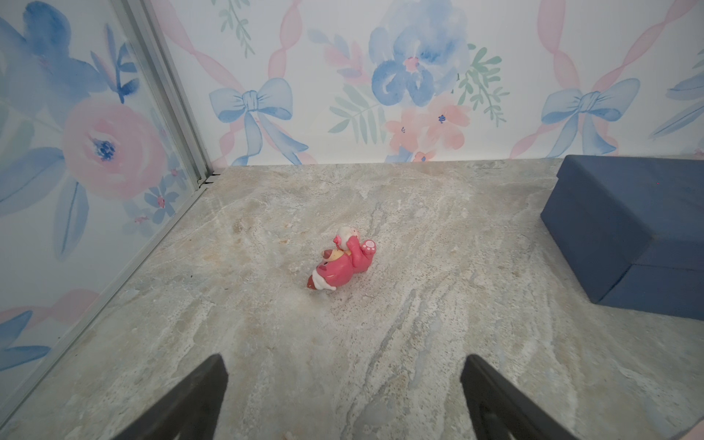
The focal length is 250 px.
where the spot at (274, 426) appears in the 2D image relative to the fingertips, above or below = below
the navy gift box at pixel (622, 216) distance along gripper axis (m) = 0.115
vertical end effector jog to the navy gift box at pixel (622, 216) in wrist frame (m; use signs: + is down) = -0.006
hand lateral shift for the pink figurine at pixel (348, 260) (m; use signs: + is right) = +0.004
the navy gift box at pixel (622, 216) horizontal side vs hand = right
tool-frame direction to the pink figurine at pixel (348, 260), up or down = down
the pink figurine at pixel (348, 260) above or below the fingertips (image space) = above
